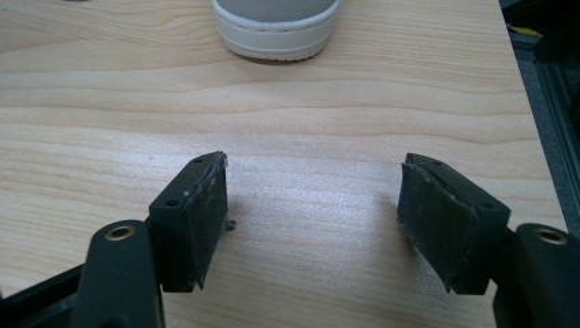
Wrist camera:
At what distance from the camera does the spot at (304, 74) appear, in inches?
5.5
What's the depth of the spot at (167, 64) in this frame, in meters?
0.142
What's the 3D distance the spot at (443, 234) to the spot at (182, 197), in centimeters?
6.2
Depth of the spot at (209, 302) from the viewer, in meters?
0.093
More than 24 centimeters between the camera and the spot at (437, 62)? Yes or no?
no
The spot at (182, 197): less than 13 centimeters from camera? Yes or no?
yes
